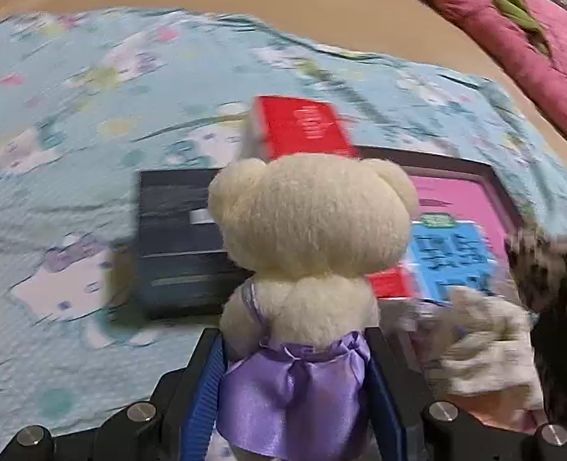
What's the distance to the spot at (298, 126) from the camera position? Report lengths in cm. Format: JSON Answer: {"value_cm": 26.5}
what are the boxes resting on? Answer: a light blue patterned cloth
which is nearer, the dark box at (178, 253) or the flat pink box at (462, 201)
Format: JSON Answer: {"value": "dark box"}
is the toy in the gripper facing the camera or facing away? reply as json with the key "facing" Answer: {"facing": "away"}
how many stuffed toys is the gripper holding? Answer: just one
